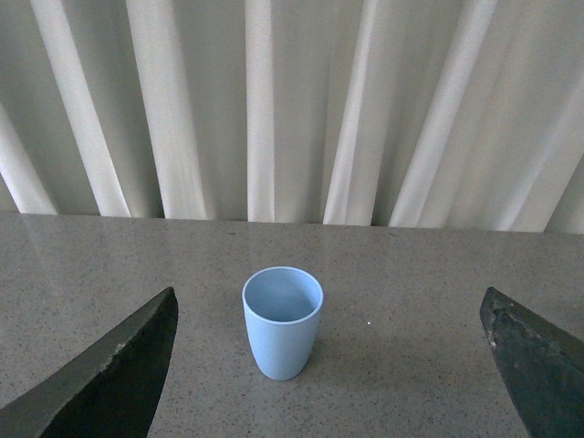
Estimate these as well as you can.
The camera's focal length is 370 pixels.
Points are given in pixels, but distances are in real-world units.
Going straight from pixel (x=351, y=303) to pixel (x=39, y=261) covers 476 mm.
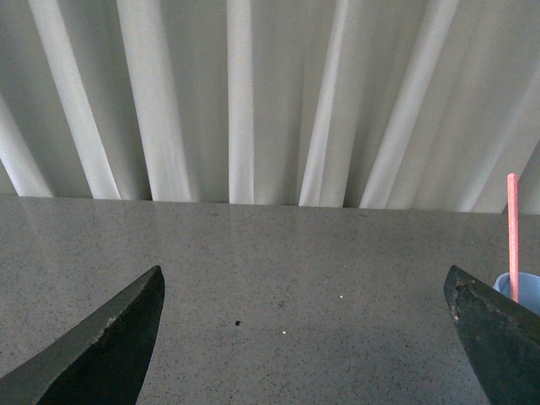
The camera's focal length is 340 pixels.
Going straight from pixel (x=172, y=297) to pixel (x=420, y=24) covers 521 mm.
